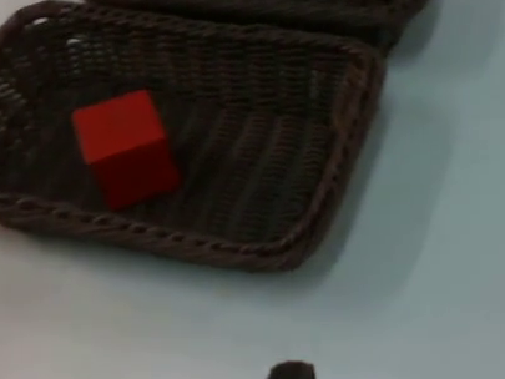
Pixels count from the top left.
Please check if the red cube's width goes beyond 100 mm.
no

depth of the red cube
(in mm) Answer in a sentence.
The image puts the red cube at a depth of 471 mm.

